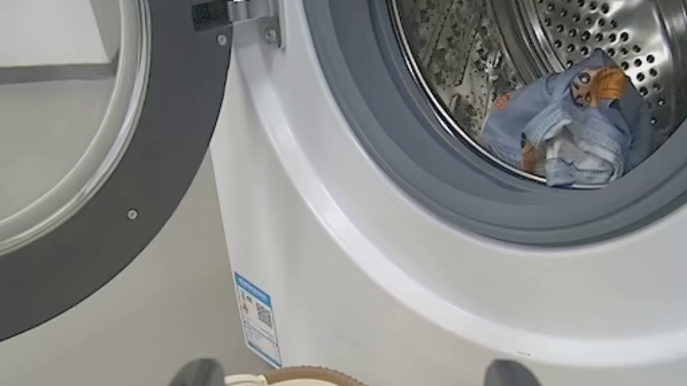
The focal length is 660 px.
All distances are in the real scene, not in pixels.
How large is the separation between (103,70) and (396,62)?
21.3 centimetres

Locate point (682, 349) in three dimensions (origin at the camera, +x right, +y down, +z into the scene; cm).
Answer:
(18.3, 8.5, 35.0)

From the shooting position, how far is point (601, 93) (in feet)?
1.536

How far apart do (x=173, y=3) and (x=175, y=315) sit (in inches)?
19.35

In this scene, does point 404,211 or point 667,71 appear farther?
point 667,71

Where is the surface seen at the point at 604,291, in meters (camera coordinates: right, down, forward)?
(0.156, 0.059, 0.393)

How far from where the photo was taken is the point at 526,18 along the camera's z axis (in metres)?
0.701

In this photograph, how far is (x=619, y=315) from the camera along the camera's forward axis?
38.8 cm

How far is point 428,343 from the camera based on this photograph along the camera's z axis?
0.505m

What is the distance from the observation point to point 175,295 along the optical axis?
0.885m

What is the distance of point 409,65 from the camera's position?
1.728ft

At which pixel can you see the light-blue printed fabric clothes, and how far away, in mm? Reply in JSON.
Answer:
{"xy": [566, 132], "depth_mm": 475}

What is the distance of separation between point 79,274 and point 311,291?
0.203 meters

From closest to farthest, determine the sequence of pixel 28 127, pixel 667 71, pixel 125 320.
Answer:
pixel 28 127, pixel 667 71, pixel 125 320

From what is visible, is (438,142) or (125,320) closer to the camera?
(438,142)

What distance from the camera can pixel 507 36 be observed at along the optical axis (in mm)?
700

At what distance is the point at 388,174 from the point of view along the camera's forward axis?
19.65 inches

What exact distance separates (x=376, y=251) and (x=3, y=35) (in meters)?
0.302
